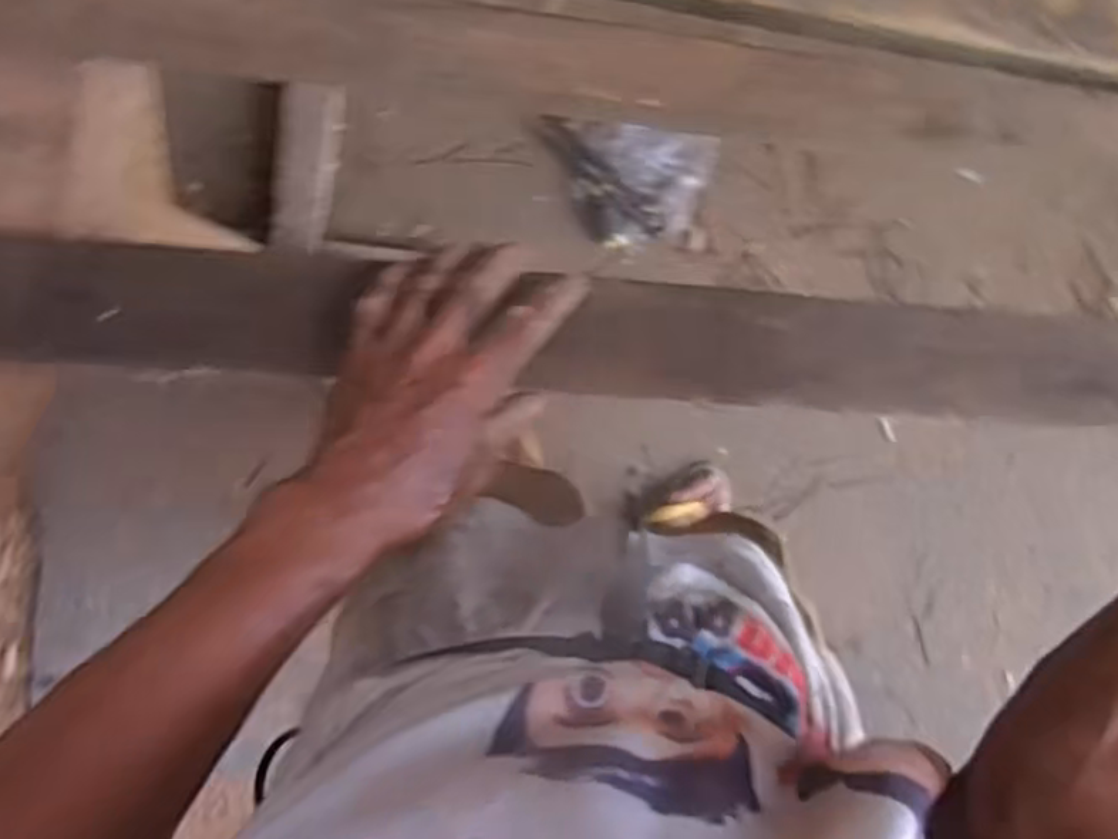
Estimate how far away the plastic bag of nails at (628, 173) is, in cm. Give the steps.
Edge pixels: (542, 140), (720, 140)
True span ≈ 24.4 cm
Span in pixels = 720 − 542 = 178 px
Focal length ≈ 940 px
Depth = focal length × true span ÷ span in pixels = 940 × 24.4 ÷ 178 = 128.9 cm
